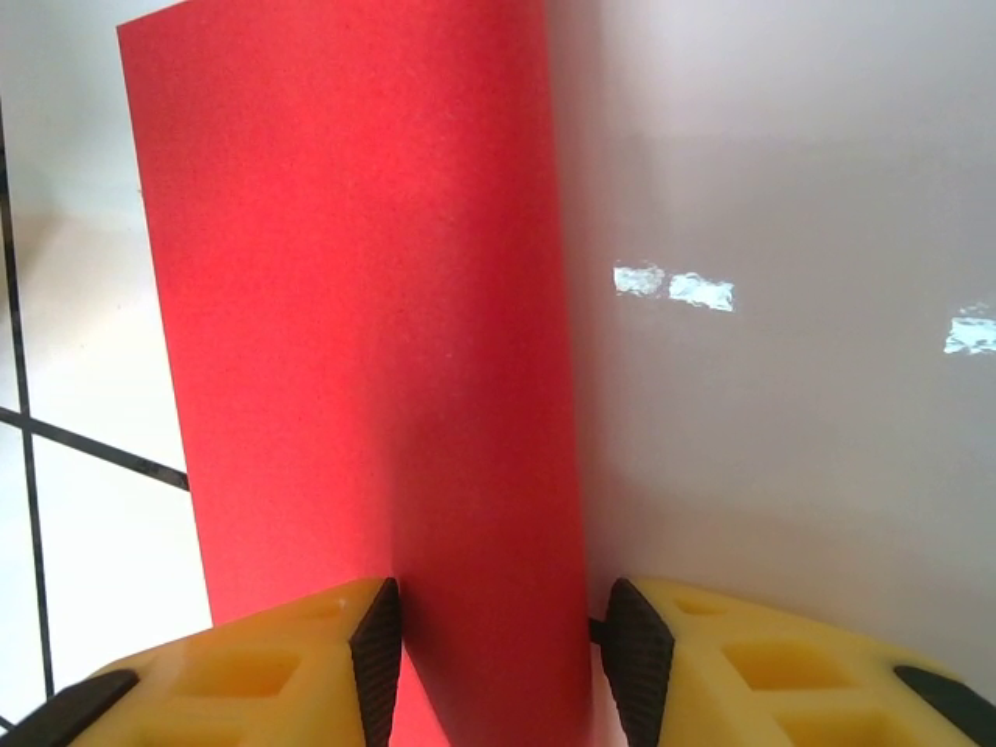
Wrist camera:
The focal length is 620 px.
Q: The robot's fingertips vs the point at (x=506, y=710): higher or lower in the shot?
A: higher
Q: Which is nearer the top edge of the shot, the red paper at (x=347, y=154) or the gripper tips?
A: the red paper at (x=347, y=154)
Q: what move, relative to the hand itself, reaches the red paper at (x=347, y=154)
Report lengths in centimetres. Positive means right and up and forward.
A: [-2.3, +6.2, +2.1]
